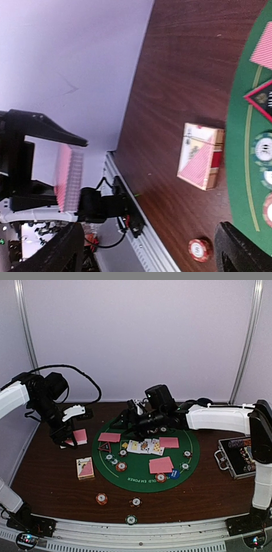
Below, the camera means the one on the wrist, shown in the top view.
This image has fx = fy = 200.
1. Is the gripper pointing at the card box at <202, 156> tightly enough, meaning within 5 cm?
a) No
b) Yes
a
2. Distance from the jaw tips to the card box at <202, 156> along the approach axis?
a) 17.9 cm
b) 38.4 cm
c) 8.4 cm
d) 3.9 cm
a
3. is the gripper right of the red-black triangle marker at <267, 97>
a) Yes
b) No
b
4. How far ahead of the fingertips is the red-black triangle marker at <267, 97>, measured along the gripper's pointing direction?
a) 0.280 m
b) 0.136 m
b
